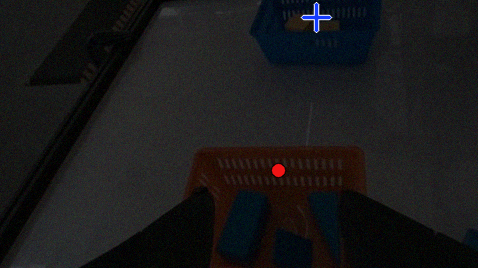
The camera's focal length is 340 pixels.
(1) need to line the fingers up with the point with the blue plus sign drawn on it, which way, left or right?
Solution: right
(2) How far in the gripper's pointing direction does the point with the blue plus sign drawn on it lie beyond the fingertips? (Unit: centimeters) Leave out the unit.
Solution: 42.0
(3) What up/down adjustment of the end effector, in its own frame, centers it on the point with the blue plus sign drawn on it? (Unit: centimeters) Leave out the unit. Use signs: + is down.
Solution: -6.1
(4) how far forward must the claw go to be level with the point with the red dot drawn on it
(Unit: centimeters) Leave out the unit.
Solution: 20.0
